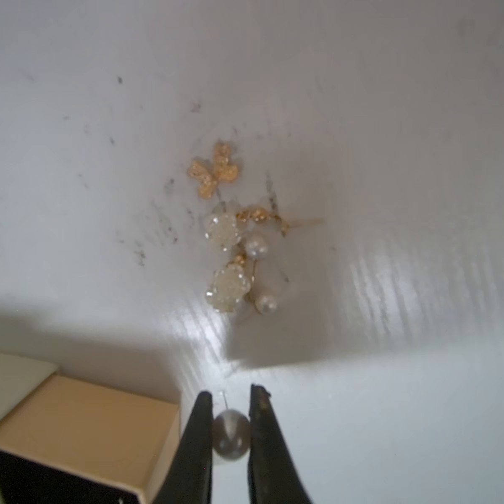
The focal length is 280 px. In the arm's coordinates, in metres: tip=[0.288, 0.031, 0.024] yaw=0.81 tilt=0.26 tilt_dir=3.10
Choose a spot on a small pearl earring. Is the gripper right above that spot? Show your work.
Small pearl earring: at (231, 432)
Where the gripper would land: (223, 410)
Error right in the picture ≈ 0.004 m
Error up in the picture ≈ 0.002 m
Picture right, in the arm's axes = (cos(yaw), sin(yaw)) = (cos(0.81), sin(0.81)) = (0.689, 0.724)
Picture up, in the arm's axes = (-sin(yaw), cos(yaw)) = (-0.724, 0.689)
Move = error right × picture right + error up × picture up = 0.004 × (0.689, 0.724) + 0.002 × (-0.724, 0.689) = (0.001, 0.004) m
Goal = tip + move = (0.288, 0.031) + (0.001, 0.004) = (0.289, 0.035) m
Length of the move = √(0.001² + 0.004²) = 0.004 m
Lined up (within 0.02 m)? 0.004 < 0.02, so yes
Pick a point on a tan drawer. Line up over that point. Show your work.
Tan drawer: at (82, 419)
Where the gripper would land: (223, 410)
Error right in the picture ≈ -0.053 m
Error up in the picture ≈ -0.010 m
Picture right, in the arm's axes = (cos(yaw), sin(yaw)) = (cos(0.81), sin(0.81)) = (0.689, 0.724)
Picture up, in the arm's axes = (-sin(yaw), cos(yaw)) = (-0.724, 0.689)
Move = error right × picture right + error up × picture up = -0.053 × (0.689, 0.724) + (-0.010) × (-0.724, 0.689) = (-0.029, -0.045) m
Goal = tip + move = (0.288, 0.031) + (-0.029, -0.045) = (0.259, -0.014) m
Length of the move = √((-0.029)² + (-0.045)²) = 0.054 m
Lined up before the move (within 0.02 m)? 0.054 ≥ 0.02, so no
